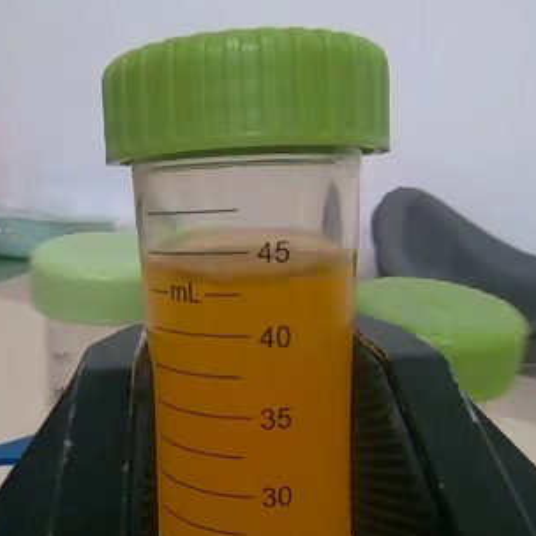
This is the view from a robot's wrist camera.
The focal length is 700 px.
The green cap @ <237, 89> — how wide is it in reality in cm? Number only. 1
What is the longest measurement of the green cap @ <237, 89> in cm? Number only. 3
